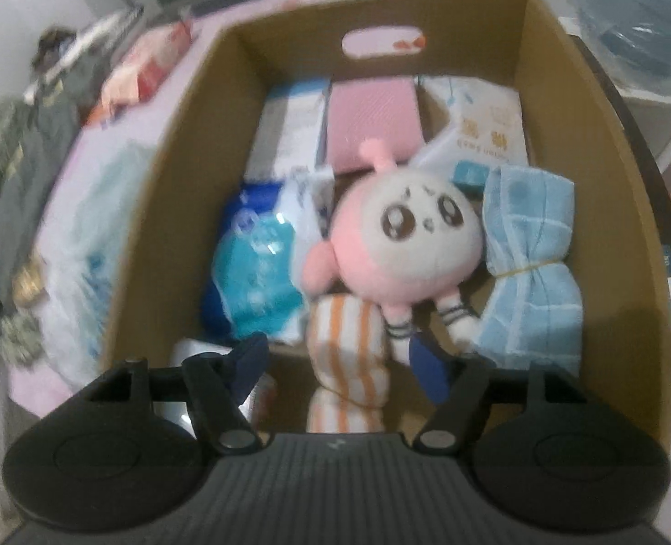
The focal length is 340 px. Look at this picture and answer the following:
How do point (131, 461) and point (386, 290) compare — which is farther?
point (386, 290)

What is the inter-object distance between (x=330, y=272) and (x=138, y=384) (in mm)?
149

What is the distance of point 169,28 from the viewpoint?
44.7cm

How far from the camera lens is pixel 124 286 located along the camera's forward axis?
17.5 centimetres

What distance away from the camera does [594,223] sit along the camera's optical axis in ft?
0.529

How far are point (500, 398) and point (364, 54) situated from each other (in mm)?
329

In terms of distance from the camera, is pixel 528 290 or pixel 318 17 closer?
pixel 528 290

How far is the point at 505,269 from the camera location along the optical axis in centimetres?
19.6

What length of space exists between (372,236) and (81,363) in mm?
232

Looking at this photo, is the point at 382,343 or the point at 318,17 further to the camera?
the point at 318,17

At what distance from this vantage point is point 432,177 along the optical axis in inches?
7.42

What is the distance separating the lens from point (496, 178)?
0.191 meters

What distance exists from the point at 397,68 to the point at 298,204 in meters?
0.181

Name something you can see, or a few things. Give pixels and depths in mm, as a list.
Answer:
- box [561, 71]: 172 mm

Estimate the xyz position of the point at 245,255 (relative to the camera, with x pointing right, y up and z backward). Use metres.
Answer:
(-0.064, 0.012, -0.238)

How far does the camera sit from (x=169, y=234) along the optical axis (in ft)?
0.695

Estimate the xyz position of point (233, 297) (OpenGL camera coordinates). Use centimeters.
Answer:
(-7.1, -1.7, -23.0)

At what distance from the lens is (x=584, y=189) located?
0.558ft
